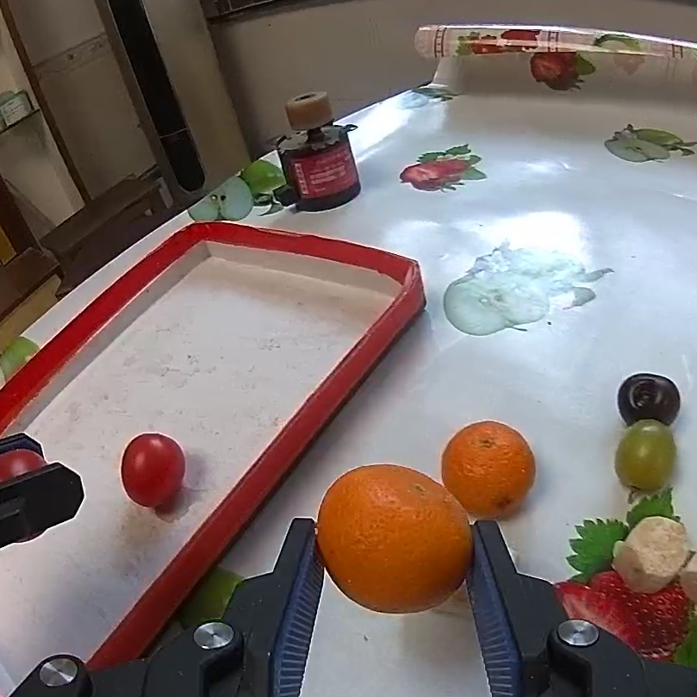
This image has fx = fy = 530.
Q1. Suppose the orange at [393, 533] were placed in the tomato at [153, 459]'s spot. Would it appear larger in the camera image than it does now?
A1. No

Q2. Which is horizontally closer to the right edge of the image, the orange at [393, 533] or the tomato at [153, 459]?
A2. The orange

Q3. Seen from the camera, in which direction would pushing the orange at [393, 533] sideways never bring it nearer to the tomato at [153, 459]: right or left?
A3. Right

